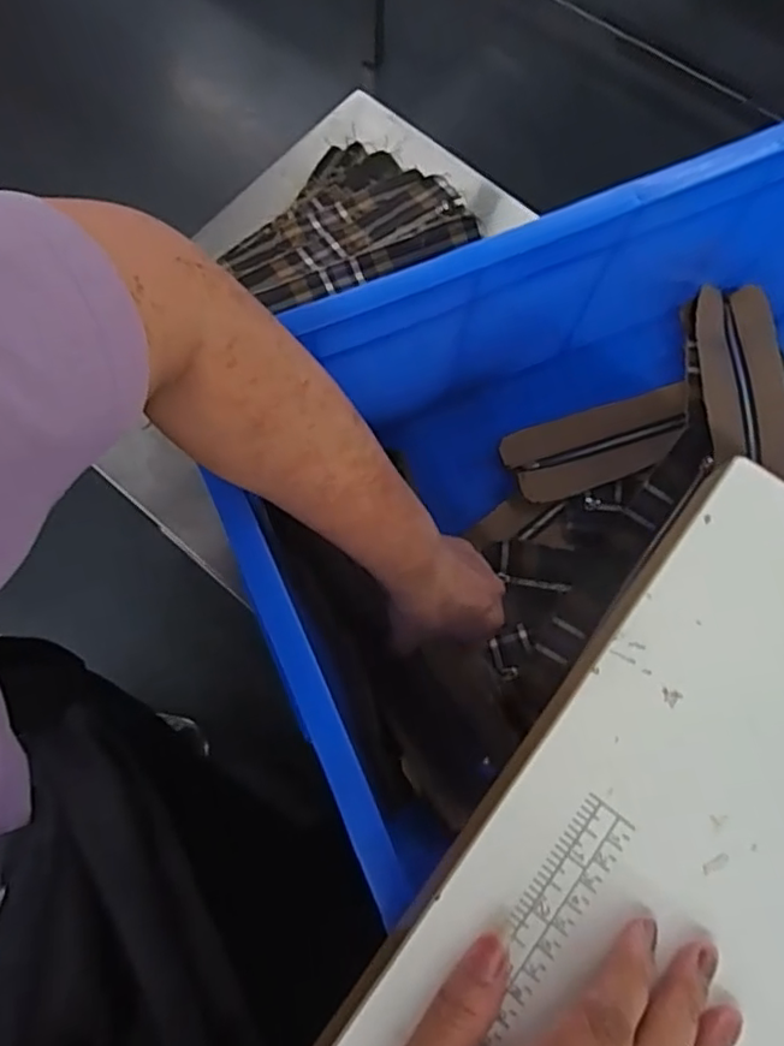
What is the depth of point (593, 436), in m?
0.602
